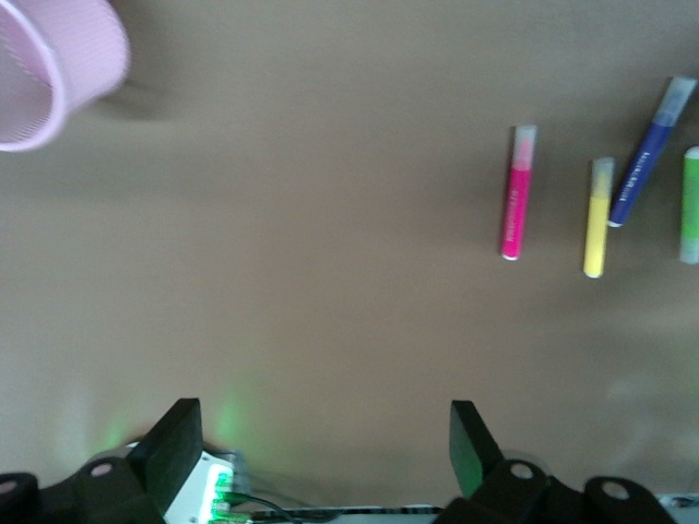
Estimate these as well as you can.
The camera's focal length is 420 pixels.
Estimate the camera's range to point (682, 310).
Approx. 48.1 cm.
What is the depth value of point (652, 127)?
Approx. 34.3 cm.
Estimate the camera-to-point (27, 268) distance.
Approx. 41.0 cm.
